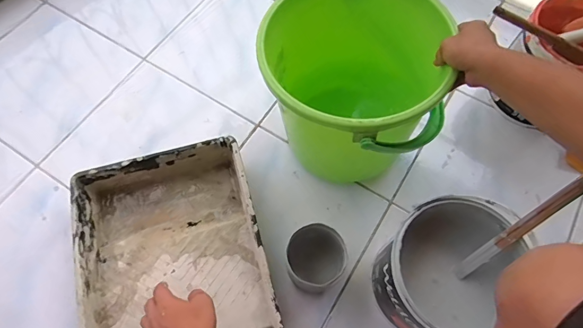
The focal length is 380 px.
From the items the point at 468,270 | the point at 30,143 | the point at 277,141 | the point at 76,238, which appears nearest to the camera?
the point at 468,270

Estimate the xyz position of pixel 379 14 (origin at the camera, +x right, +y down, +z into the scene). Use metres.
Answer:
(0.142, -0.241, 0.609)

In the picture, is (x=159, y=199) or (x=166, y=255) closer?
(x=166, y=255)

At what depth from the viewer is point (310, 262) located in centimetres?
62.2

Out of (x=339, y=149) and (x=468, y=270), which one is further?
(x=339, y=149)

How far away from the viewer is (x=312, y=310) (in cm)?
61.7

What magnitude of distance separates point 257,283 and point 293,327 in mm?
91

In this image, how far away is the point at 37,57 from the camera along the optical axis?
1212mm

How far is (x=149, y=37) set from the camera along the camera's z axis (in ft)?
4.626

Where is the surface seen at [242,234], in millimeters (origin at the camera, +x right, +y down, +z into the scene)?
(-83, 119, 640)

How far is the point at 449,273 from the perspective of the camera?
0.537 meters

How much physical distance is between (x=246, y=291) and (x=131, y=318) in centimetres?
17.6

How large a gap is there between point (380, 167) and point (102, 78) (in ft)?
3.657

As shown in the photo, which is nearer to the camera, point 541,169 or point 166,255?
point 166,255

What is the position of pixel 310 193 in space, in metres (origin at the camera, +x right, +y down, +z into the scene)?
(0.036, 0.056, 0.713)

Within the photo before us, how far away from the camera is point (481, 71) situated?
17.48 inches

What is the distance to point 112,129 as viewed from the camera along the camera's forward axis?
0.774 m

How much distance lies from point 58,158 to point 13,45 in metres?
0.655

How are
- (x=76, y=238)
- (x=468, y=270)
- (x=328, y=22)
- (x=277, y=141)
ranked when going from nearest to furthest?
(x=468, y=270) → (x=76, y=238) → (x=328, y=22) → (x=277, y=141)

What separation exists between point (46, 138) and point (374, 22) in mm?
1145

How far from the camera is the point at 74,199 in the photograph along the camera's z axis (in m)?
0.626

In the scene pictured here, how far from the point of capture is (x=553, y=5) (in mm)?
689

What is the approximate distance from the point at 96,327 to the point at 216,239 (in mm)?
213
